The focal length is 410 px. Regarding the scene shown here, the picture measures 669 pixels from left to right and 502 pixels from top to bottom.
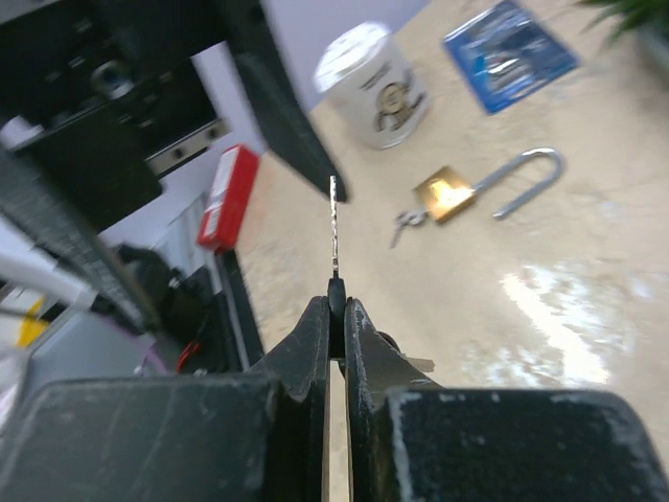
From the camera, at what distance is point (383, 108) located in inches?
19.12

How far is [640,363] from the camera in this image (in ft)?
0.879

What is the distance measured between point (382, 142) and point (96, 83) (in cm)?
39.1

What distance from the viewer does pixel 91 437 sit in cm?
3.1

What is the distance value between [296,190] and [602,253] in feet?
1.324

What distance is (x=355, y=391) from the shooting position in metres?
0.071

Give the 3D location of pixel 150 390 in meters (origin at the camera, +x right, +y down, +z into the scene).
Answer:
(-0.016, 0.011, 0.033)

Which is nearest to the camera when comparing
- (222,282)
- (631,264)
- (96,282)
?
(96,282)

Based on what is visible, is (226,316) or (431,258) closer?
(431,258)

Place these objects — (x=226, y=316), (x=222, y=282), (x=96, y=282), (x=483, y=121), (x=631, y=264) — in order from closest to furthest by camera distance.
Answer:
1. (x=96, y=282)
2. (x=631, y=264)
3. (x=483, y=121)
4. (x=226, y=316)
5. (x=222, y=282)

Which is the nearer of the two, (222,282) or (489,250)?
(489,250)

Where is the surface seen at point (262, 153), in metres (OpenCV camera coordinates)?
(-0.141, -0.183, 0.724)

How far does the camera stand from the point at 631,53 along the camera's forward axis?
1.286ft

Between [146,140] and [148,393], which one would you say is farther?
[146,140]

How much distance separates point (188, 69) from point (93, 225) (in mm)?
85

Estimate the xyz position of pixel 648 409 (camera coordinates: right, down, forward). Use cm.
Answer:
(19.1, 9.5, 25.4)

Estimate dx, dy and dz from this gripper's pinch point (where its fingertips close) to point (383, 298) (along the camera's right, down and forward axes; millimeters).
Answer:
(42, 23, 265)

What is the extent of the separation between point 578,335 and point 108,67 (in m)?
0.328

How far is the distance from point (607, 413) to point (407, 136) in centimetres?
51.8

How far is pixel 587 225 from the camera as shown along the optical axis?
13.14 inches

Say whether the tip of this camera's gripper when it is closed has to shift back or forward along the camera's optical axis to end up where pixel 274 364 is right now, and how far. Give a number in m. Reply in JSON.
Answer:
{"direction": "back", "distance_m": 0.064}

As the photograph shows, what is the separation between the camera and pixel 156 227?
76.9 cm

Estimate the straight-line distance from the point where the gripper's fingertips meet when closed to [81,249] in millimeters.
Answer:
91

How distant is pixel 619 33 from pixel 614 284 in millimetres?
202

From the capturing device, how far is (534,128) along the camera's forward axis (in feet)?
1.356

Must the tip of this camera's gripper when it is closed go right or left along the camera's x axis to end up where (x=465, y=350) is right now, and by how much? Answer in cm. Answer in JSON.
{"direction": "right", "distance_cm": 10.3}

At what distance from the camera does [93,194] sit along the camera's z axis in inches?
7.17
